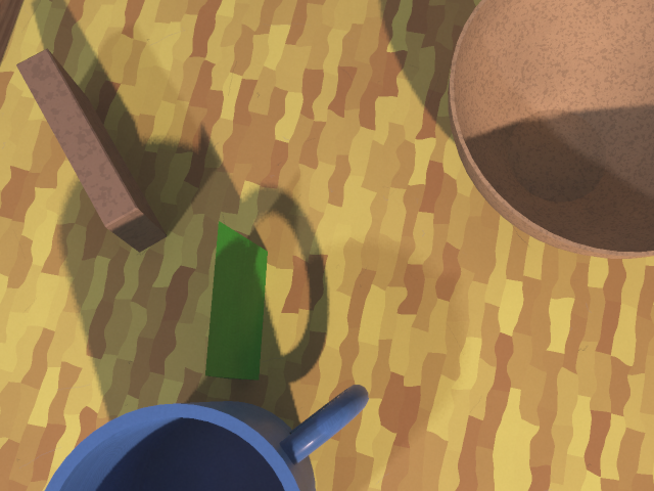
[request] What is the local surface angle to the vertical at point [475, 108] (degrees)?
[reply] 37
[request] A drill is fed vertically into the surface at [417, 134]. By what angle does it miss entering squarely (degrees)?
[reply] 0
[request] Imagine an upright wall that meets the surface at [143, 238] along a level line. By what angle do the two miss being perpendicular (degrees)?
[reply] 90
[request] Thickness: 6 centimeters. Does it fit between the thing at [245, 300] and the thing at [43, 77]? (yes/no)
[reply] No.
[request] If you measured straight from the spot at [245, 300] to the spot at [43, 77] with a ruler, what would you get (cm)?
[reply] 15
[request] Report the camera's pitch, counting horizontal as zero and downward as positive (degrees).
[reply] 77
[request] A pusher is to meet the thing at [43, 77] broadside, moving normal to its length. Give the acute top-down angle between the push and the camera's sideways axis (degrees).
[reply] 31
